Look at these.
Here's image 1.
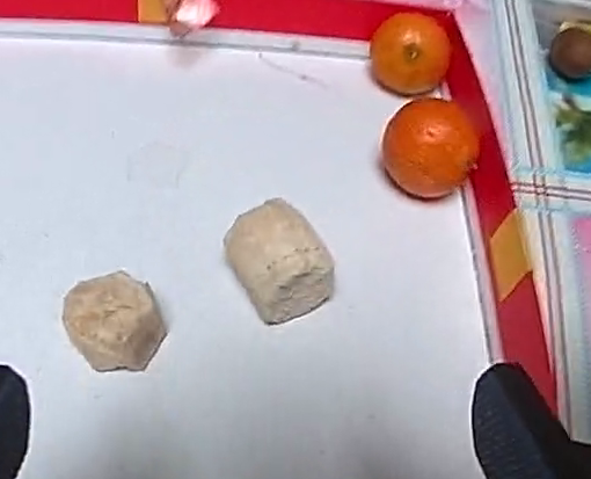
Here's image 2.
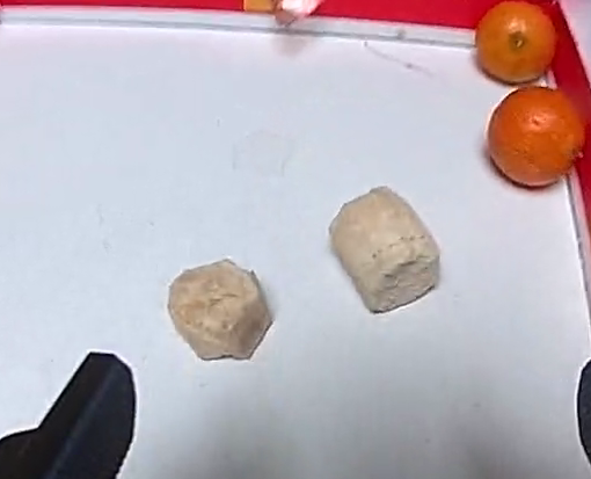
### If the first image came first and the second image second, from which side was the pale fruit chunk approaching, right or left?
left

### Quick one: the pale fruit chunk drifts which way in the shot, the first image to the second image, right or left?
right

